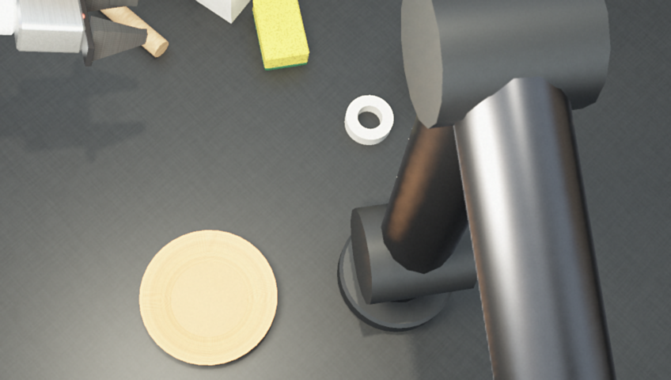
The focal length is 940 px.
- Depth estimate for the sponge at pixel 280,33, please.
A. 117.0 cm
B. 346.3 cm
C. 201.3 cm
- A
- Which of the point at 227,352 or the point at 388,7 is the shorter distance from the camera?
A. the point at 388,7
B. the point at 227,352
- B
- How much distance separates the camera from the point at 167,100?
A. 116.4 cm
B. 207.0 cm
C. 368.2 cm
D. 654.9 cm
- A
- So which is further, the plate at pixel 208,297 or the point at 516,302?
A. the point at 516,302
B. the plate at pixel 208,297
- B
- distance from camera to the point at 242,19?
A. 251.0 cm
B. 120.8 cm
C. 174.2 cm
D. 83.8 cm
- B
